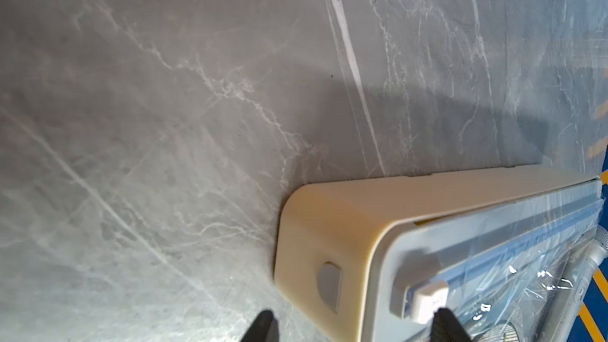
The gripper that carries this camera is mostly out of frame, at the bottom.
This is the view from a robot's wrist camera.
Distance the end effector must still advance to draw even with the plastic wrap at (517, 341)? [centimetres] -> 13.9
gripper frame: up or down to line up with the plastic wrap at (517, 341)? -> down
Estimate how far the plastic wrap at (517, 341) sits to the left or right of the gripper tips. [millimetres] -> right 140
